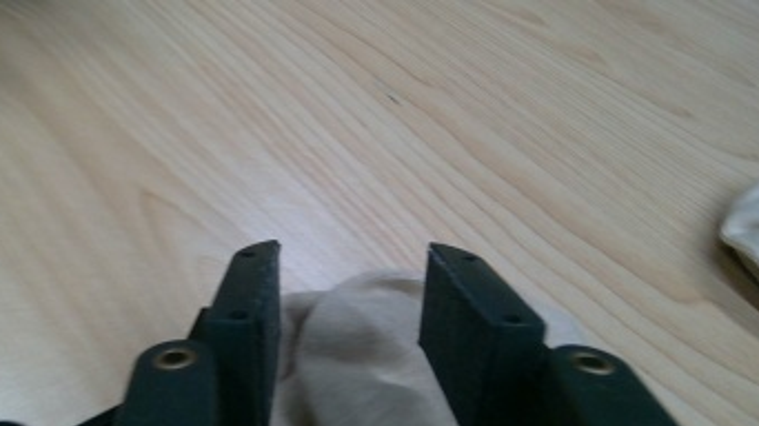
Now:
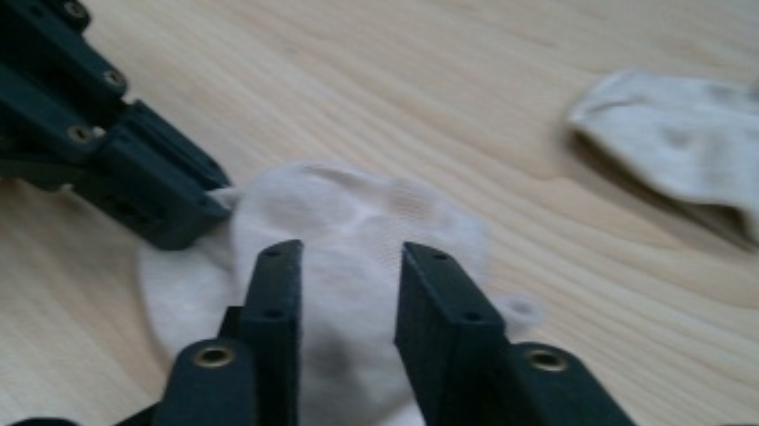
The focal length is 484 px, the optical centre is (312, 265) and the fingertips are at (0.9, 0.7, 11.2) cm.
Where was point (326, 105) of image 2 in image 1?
[431, 178]
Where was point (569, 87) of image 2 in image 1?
[712, 176]
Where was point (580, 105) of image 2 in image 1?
[737, 215]
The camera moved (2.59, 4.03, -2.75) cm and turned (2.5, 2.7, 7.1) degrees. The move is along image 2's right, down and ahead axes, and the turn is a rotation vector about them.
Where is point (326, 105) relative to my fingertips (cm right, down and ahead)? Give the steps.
Match in image 1: (431, 178)
Lens distortion: small
Corrected for the turn = (431, 178) rotated by (-2.5, -2.7, -7.1) degrees = (396, 188)
Disparity in y = 188 - 105 = 83 px
Pixels from centre = 188 - 265 = -77 px
Depth = (focal length · move down - pixels from centre · move ahead) / disparity = (484 · 4.03 - (-77) · (-2.75)) / 83 = (1950.52 - 211.75) / 83 = 1738.77 / 83 = 20.9 cm
Right of the camera = (x - centre x) · depth / focal length = (326 - 312) · 20.9 / 484 = 0.6 cm
Down from the camera = (y - centre y) · depth / focal length = (105 - 265) · 20.9 / 484 = -6.9 cm
Offset = (right, down, depth) - fingertips = (0.6, -6.9, 20.9) - (0.9, 0.7, 11.2) = (-0.3, -7.6, 9.7) cm
Between the fingers? no
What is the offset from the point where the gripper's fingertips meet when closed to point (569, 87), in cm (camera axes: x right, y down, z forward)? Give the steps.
Match in image 1: (712, 176)
Lens distortion: small
Corrected for the turn = (712, 176) rotated by (-2.5, -2.7, -7.1) degrees = (660, 155)
Disparity in x = 660 - 569 = 91 px
Pixels from centre = 660 - 312 = 348 px
Depth = (focal length · move right - pixels from centre · move ahead) / disparity = (484 · 2.59 - 348 · (-2.75)) / 91 = (1253.56 - (-957)) / 91 = 2210.56 / 91 = 24.3 cm
Right of the camera = (x - centre x) · depth / focal length = (569 - 312) · 24.3 / 484 = 12.9 cm
Down from the camera = (y - centre y) · depth / focal length = (87 - 265) · 24.3 / 484 = -8.9 cm
Offset = (right, down, depth) - fingertips = (12.9, -8.9, 24.3) - (0.9, 0.7, 11.2) = (12.0, -9.6, 13.1) cm
Between the fingers? no
